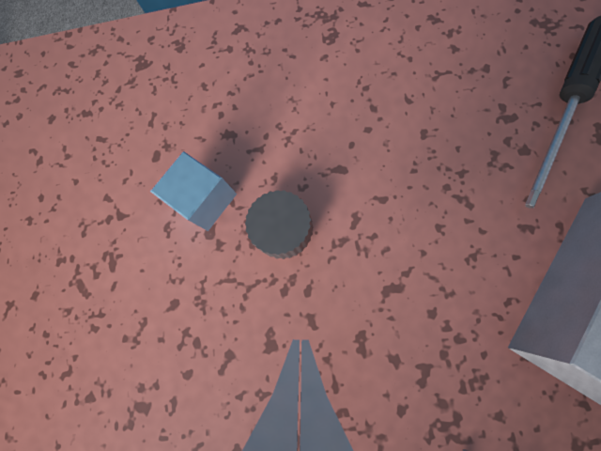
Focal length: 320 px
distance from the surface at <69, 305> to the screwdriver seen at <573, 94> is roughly 13.7 inches
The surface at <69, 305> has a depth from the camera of 8.4 inches.
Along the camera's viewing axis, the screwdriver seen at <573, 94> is 7.7 inches out.
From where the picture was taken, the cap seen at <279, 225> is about 7.4 inches away.
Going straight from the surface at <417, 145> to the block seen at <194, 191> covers 5.7 inches.
